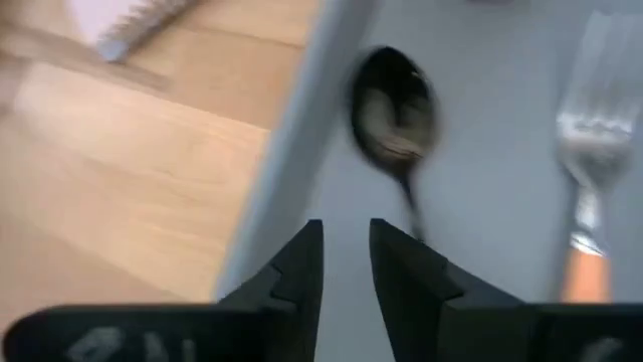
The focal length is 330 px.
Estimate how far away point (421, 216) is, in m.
0.142
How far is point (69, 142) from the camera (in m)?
0.196
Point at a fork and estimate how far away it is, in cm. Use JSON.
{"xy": [594, 141], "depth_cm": 13.1}
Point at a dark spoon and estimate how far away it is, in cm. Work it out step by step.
Position in the image: (395, 114)
Edge pixels: (356, 142), (434, 142)
Span in pixels = 434 - 356 = 78 px
Physical span ≈ 3.6 cm
Depth = focal length · physical span / span in pixels = 330 · 3.6 / 78 = 15.2 cm
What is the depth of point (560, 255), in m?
0.127
